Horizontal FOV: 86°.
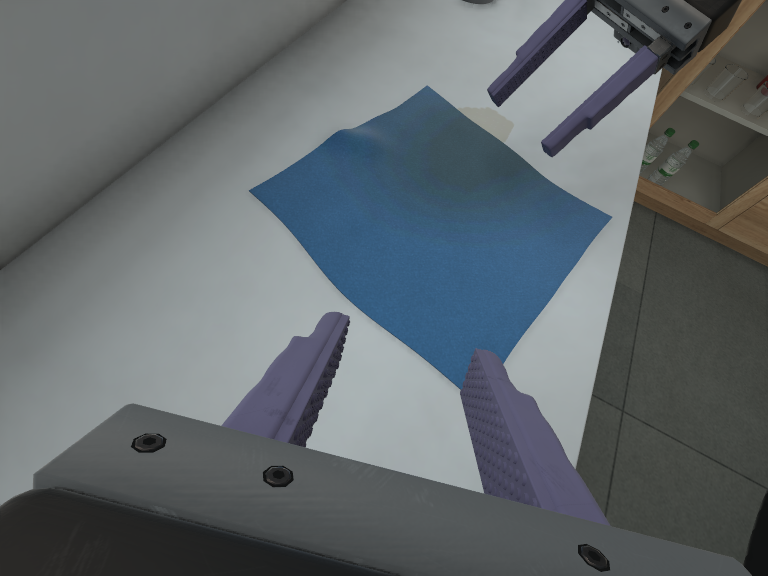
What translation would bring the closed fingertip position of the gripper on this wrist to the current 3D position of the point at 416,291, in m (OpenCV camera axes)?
(0.016, -0.028, 0.140)

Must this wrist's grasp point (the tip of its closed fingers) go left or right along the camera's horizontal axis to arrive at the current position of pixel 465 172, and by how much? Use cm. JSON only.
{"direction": "right", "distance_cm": 7.0}

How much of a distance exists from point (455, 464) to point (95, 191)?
13.00 inches

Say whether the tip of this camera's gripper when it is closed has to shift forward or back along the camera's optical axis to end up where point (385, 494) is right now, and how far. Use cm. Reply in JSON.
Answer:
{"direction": "back", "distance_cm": 11.8}

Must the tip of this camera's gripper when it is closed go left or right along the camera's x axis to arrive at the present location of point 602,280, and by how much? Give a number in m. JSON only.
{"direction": "right", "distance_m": 0.185}

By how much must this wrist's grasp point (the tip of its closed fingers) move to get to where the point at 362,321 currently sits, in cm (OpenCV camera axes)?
(-2.6, -0.6, 12.0)

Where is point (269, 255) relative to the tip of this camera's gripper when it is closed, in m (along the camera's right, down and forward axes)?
(-0.098, -0.055, 0.133)

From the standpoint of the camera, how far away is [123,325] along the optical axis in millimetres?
270

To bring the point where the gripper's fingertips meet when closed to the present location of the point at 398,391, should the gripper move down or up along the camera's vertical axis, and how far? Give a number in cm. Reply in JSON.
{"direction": "down", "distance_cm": 4.1}

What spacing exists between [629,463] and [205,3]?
146.1cm

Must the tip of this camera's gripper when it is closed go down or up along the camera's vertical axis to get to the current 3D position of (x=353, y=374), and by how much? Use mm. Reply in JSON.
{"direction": "down", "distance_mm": 29}

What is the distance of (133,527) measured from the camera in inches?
1.92

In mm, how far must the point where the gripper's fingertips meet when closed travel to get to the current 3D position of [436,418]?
114

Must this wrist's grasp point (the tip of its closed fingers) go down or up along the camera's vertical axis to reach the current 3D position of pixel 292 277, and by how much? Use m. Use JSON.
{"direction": "up", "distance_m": 0.038}

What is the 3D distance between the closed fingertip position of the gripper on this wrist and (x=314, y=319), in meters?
0.129

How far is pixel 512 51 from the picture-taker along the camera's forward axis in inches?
20.62

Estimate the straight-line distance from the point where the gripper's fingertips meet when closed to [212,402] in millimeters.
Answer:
145

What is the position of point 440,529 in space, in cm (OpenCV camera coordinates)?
(0.8, 3.6, 6.1)

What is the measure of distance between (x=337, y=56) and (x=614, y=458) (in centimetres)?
131.3

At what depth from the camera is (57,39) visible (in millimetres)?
237
